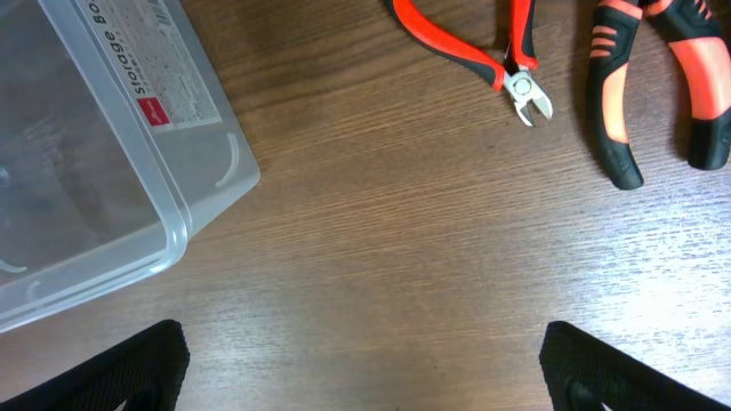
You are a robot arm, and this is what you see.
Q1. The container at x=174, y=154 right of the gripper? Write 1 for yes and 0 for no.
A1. 0

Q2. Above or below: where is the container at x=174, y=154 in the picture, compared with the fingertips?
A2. Above

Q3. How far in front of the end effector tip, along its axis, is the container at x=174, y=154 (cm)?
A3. Approximately 8.0 cm

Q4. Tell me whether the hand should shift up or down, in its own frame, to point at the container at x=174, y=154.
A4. Up

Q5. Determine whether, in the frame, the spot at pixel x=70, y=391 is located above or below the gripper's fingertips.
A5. Below

